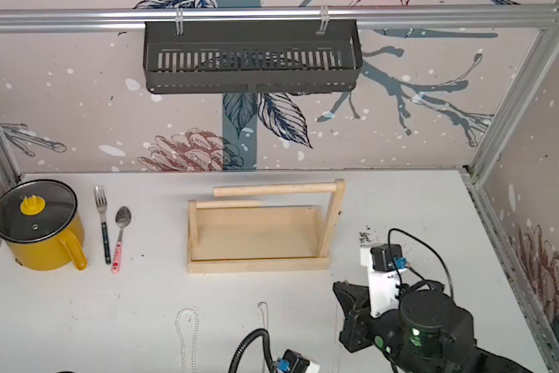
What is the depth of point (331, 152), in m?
1.207
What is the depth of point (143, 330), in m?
0.952
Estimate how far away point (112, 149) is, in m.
1.221
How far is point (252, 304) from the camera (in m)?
1.002
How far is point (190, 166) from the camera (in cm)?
126.3
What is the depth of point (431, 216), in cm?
114.2
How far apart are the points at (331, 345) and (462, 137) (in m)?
0.641
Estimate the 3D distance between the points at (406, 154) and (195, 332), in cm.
69.9
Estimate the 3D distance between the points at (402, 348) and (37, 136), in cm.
96.2
